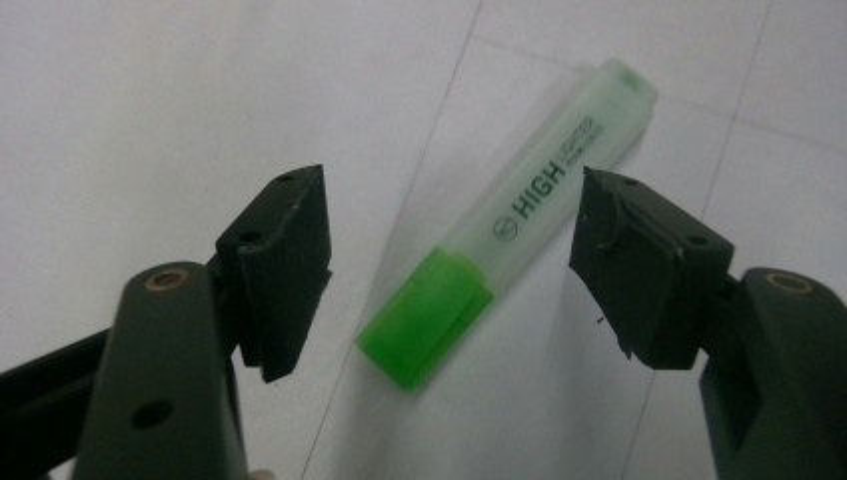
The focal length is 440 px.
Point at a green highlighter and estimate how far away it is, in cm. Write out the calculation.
Position in the image: (592, 127)
Edge pixels: (382, 369), (638, 75)
Span in pixels = sqrt((638 - 382)**2 + (369 - 75)**2) = 390 px
Actual span ~ 11.9 cm
Depth = focal length * actual span / span in pixels = 440 * 11.9 / 390 = 13.4 cm
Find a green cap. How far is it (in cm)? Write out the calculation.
Position in the image: (442, 297)
Edge pixels: (381, 369), (471, 264)
Span in pixels = sqrt((471 - 381)**2 + (369 - 264)**2) = 138 px
Actual span ~ 4.3 cm
Depth = focal length * actual span / span in pixels = 440 * 4.3 / 138 = 13.7 cm
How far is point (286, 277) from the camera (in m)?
0.083
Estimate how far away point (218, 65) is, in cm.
15.6
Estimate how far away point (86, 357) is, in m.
0.070
